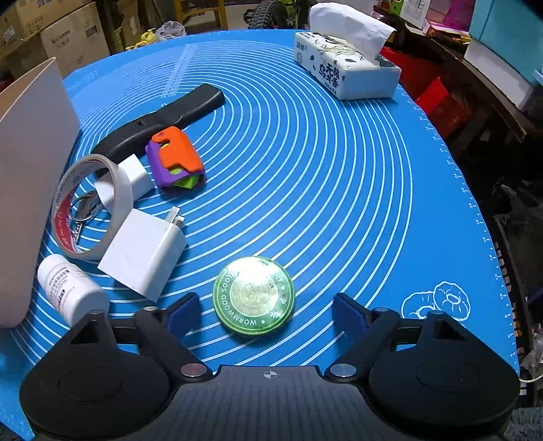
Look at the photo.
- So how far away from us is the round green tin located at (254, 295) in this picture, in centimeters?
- Roughly 14.7 cm from the viewpoint.
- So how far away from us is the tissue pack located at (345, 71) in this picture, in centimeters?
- Roughly 22.7 cm from the viewpoint.
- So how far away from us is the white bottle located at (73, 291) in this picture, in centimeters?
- Roughly 12.5 cm from the viewpoint.
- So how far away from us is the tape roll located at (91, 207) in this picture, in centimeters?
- Roughly 19.2 cm from the viewpoint.
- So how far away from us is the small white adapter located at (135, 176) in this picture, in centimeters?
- Roughly 18.4 cm from the viewpoint.
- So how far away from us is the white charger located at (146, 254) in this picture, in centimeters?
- Roughly 14.8 cm from the viewpoint.
